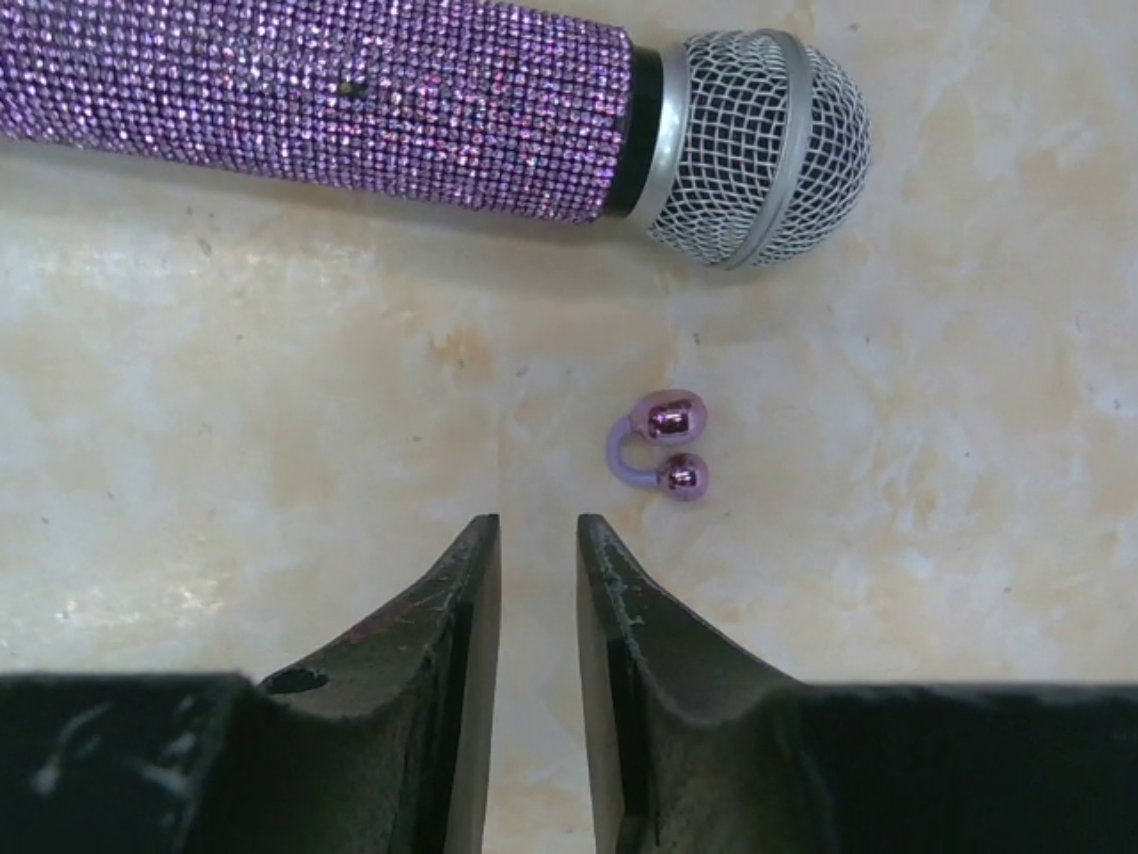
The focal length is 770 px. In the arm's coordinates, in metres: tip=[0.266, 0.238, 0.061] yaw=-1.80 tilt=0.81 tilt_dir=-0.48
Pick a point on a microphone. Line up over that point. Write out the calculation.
Microphone: at (477, 105)
Going straight down, the gripper lands at: (493, 497)
Error right in the picture: about -0.011 m
Error up in the picture: about 0.082 m
Picture right, in the arm's axes = (cos(yaw), sin(yaw)) = (cos(-1.80), sin(-1.80)) = (-0.227, -0.974)
Picture up, in the arm's axes = (-sin(yaw), cos(yaw)) = (0.974, -0.227)
Move = error right * picture right + error up * picture up = -0.011 * (-0.227, -0.974) + 0.082 * (0.974, -0.227) = (0.082, -0.008) m
Target = tip + move = (0.266, 0.238) + (0.082, -0.008) = (0.348, 0.230) m
Length of the move = sqrt(0.082^2 + (-0.008)^2) = 0.082 m
Lined up before the move (within 0.02 m)? 0.082 >= 0.02, so no
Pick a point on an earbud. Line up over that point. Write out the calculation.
Earbud: at (665, 418)
Going straight down, the gripper lands at: (493, 497)
Error right in the picture: about 0.044 m
Error up in the picture: about 0.019 m
Picture right, in the arm's axes = (cos(yaw), sin(yaw)) = (cos(-1.80), sin(-1.80)) = (-0.227, -0.974)
Picture up, in the arm's axes = (-sin(yaw), cos(yaw)) = (0.974, -0.227)
Move = error right * picture right + error up * picture up = 0.044 * (-0.227, -0.974) + 0.019 * (0.974, -0.227) = (0.009, -0.047) m
Target = tip + move = (0.266, 0.238) + (0.009, -0.047) = (0.275, 0.191) m
Length of the move = sqrt(0.009^2 + (-0.047)^2) = 0.048 m
Lined up before the move (within 0.02 m)? 0.048 >= 0.02, so no
